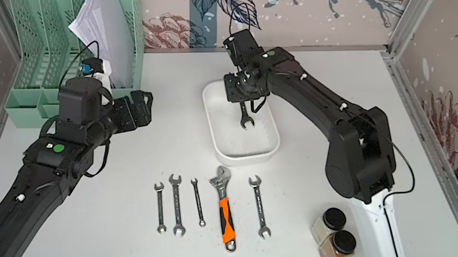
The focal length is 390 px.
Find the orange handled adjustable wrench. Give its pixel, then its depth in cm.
(229, 238), 85.8 cm
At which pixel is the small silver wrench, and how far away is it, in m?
(161, 229), 0.875 m
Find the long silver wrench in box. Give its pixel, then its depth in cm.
(264, 229), 87.1 cm
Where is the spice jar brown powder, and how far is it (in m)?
(336, 248), 0.755 m
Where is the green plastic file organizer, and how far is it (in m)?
(43, 6), 1.043 m
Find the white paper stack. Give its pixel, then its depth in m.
(105, 19), 0.956 m
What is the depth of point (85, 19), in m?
0.900
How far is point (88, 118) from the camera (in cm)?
61.4
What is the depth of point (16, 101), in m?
1.066
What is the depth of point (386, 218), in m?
0.622
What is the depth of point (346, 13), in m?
1.206
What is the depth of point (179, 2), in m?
1.180
